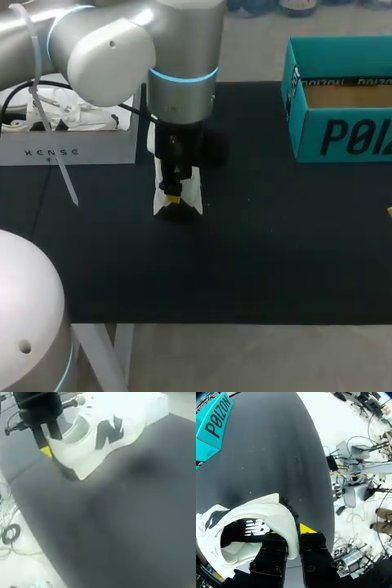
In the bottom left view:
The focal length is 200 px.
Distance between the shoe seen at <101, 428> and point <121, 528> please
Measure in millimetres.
About 232 mm.
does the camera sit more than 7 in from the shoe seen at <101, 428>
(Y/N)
Y.
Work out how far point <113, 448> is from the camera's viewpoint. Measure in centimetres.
About 47.2 cm.
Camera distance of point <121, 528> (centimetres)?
About 44.3 cm.
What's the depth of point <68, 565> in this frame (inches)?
About 16.3 in.
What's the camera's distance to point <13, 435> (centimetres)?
About 102.8 cm.
